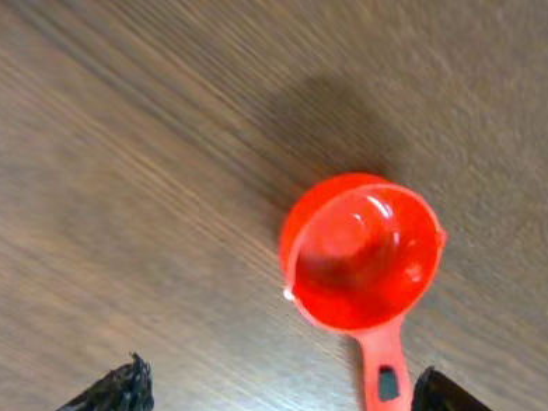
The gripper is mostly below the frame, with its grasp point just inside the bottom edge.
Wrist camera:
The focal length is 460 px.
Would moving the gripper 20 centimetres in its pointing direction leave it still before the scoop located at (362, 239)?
No
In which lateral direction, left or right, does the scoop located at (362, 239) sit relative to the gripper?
Right
